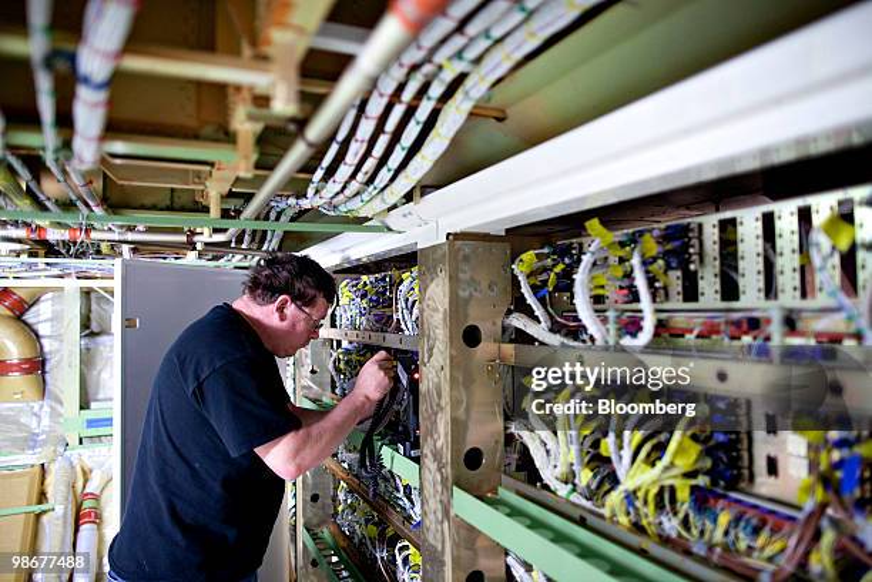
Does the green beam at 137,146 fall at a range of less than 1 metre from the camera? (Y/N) N
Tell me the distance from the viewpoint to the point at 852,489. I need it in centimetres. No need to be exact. 186
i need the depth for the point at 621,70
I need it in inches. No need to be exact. 94
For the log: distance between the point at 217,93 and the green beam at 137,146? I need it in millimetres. 322
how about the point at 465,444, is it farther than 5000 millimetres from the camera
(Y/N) N
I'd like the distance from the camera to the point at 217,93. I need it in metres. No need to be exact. 2.33
